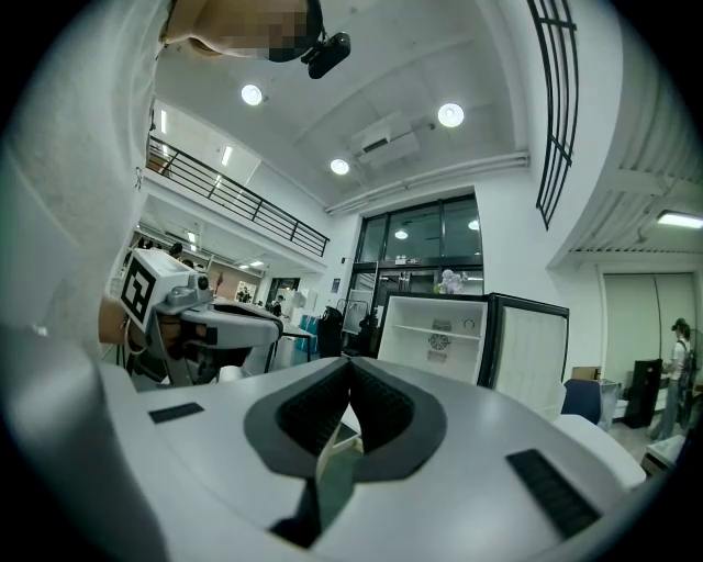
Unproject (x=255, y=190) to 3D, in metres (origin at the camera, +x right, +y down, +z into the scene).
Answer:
(-2.678, -2.480, 3.894)

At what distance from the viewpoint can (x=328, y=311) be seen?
1.630 metres

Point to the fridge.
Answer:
[441,336]

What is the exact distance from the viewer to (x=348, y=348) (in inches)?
170.84

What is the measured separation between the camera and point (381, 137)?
2.996 m

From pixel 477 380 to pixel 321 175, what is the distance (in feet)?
19.668

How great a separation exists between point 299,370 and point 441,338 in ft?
2.568

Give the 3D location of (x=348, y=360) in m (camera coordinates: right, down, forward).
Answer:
(-0.002, 0.053, 0.101)

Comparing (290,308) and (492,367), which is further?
(290,308)

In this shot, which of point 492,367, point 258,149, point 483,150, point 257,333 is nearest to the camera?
point 257,333

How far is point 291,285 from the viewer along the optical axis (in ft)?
21.013

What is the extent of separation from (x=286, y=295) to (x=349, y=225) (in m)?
3.308

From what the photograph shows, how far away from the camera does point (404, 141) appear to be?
3.182 metres

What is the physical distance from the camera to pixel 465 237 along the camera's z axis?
11.191 feet

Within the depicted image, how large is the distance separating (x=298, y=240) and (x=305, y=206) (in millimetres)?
1275

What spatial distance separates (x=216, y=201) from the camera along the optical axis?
327.0 cm

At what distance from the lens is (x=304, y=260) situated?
201.85 inches

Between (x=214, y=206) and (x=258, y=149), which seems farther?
(x=258, y=149)
